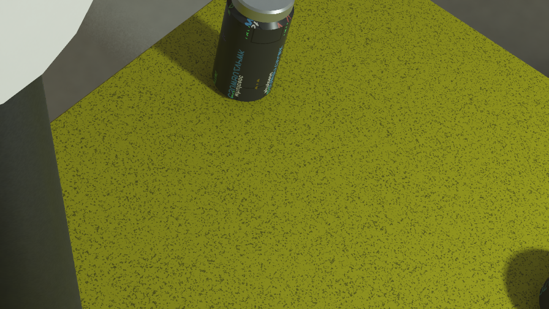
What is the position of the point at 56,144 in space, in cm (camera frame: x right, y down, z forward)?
(-20.4, -0.9, 80.8)

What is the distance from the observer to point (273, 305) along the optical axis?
755 millimetres

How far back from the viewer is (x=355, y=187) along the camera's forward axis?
2.776 feet

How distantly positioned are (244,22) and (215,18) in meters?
0.160

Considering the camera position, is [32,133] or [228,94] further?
[228,94]

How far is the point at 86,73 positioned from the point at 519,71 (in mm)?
1244

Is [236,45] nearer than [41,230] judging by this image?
No

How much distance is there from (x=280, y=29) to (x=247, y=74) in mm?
65

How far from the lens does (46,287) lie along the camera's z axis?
368mm

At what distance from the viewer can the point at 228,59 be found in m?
0.834

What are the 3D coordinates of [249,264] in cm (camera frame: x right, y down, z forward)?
(-2.3, 9.9, 77.4)

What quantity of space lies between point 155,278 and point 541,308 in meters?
0.355

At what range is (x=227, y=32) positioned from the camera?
2.674ft

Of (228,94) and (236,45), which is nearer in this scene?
(236,45)

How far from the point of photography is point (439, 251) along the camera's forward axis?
2.694 feet

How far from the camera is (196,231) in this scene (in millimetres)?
783

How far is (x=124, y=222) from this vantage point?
0.775 meters

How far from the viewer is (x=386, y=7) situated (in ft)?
3.294

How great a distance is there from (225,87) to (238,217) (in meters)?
0.142

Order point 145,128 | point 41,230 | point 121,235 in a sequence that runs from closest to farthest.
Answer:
point 41,230
point 121,235
point 145,128

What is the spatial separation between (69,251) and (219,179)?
44.7cm

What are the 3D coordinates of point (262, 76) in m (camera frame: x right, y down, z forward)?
(-0.012, -0.076, 0.848)

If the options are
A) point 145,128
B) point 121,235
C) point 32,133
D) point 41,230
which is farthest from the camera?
point 145,128
